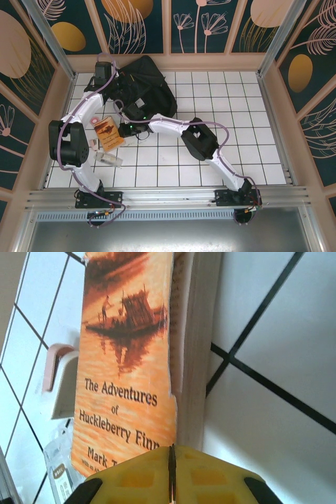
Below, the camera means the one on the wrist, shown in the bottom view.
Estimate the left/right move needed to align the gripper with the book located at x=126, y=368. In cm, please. 2.6 cm left
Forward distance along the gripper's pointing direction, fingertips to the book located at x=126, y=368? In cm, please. 4.3 cm
